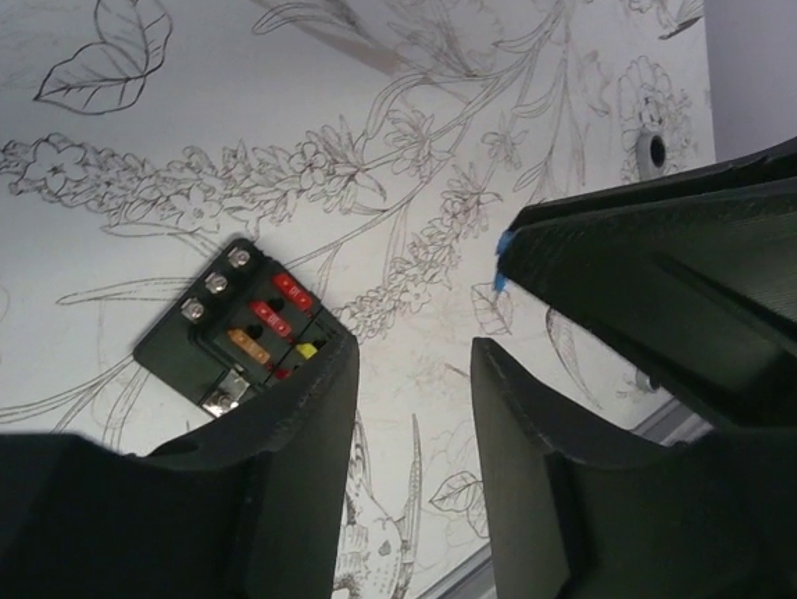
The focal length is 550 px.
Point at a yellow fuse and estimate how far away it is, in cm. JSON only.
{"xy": [236, 334], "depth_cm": 22.3}
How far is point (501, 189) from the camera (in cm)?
36.6
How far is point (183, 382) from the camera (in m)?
0.23
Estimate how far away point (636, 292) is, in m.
0.13
